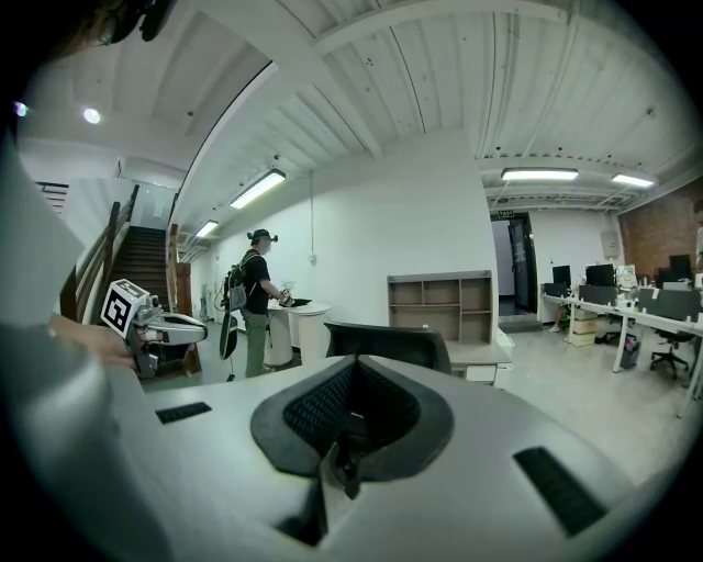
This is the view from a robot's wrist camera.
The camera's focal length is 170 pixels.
From where this photo was taken, how far away is the spot at pixel x=321, y=299, in centimeters? Reply in plain English. Answer: Roughly 207 cm.
Find the depth of the spot at pixel x=406, y=260. [centimeters] Reply in plain English. Answer: It's 158 cm away.
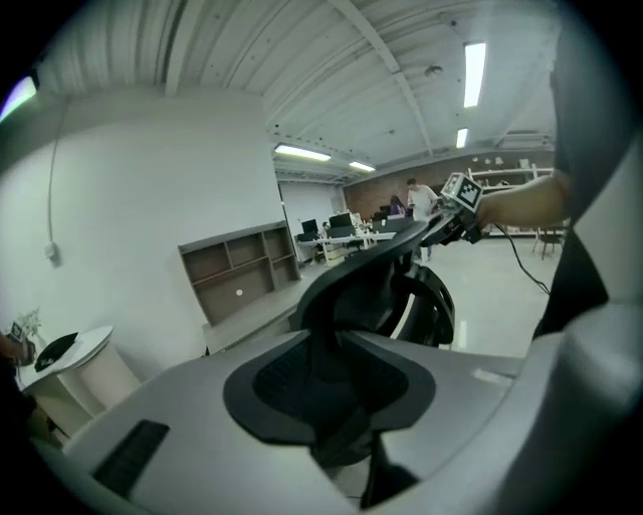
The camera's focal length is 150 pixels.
From where this photo was taken, how far away is the spot at pixel x=257, y=198, in centimeters? Reply in plain English. Answer: Roughly 131 cm.
Find the depth of the spot at pixel x=274, y=212. [centimeters] Reply in plain English. Answer: It's 144 cm away.
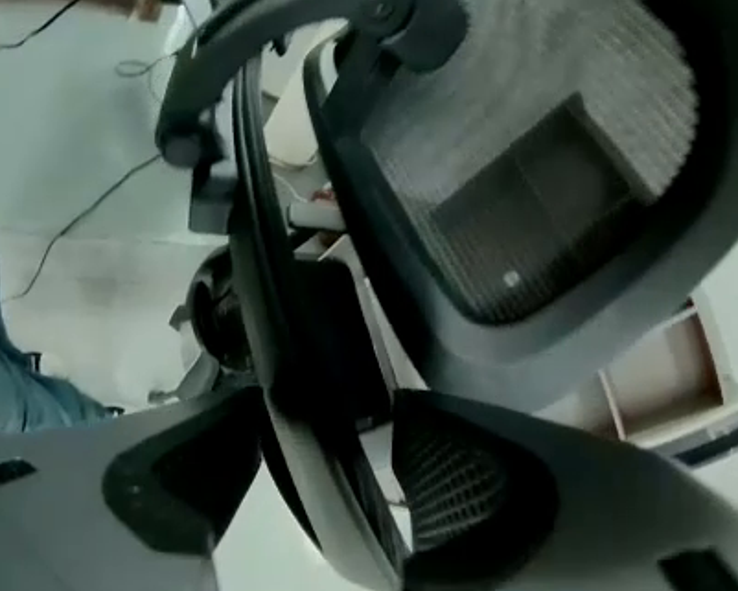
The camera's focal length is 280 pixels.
From where this photo was taken, how far away is the spot at pixel x=392, y=358, in centimeters? Reply in plain English. Answer: Roughly 111 cm.
Find the depth of the spot at pixel x=63, y=234. [centimeters] Reply in plain English. Answer: It's 64 cm away.
